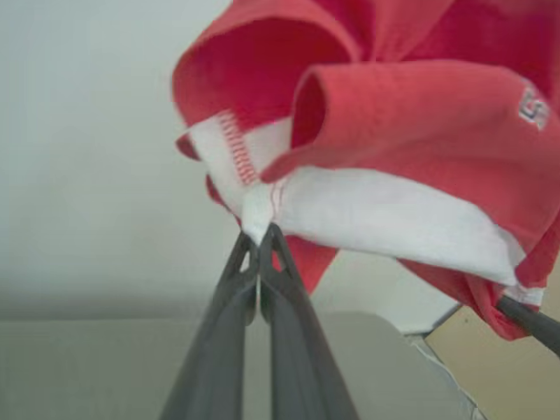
Question: What is the Euclidean distance between the spot at pixel [366, 394] and the spot at pixel [114, 204]? I need it in centimetres.
Answer: 39.8

Question: What's the camera depth reading for the spot at pixel [366, 394]? I need it in centimetres.
Answer: 39.7

Question: How long would a straight line from the spot at pixel [53, 21] to the spot at pixel [78, 132] be? I need it in centimetres.
Answer: 11.0

Question: Can you tell if the spot at pixel [378, 343] is more than 20 cm away from the camera? Yes or no?
Answer: Yes

Question: ok so the spot at pixel [78, 132] and the spot at pixel [17, 94], which one is further away from the camera in this shot
Answer: spot at pixel [78, 132]

Question: what depth is the spot at pixel [133, 123] at
I need it in centimetres.
Answer: 33.4

Question: What's the depth of the spot at pixel [53, 21] in this frame? I need it in centimetres.
Answer: 24.4

Question: Please tell me the depth of the spot at pixel [114, 204] as seen from the camera. I need it in centimetres.
Answer: 39.4

